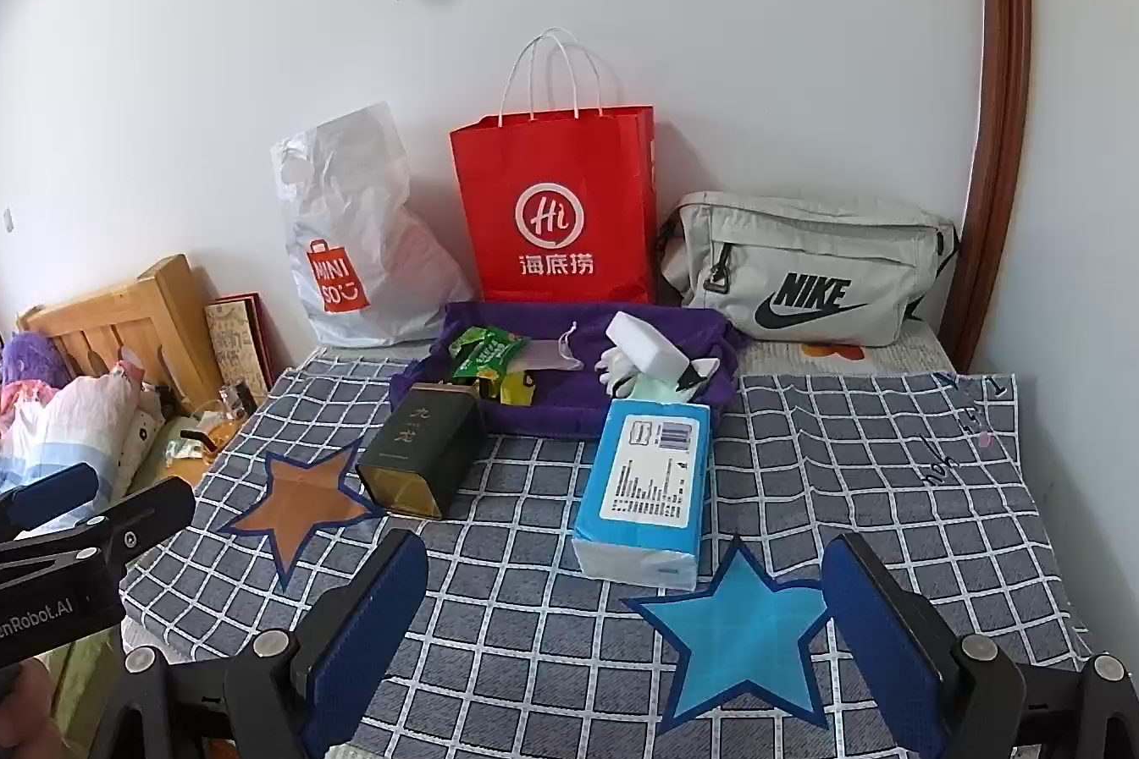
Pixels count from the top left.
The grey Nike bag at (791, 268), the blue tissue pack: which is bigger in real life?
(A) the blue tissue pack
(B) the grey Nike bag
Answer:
(B)
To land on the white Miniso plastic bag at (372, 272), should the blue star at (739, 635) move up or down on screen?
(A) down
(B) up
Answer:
(B)
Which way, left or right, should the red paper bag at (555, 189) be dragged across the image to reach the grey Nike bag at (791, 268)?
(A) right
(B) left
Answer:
(A)
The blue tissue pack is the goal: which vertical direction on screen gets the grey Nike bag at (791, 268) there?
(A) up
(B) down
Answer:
(B)
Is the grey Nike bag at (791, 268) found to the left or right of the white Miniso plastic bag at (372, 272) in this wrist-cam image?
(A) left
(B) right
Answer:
(B)
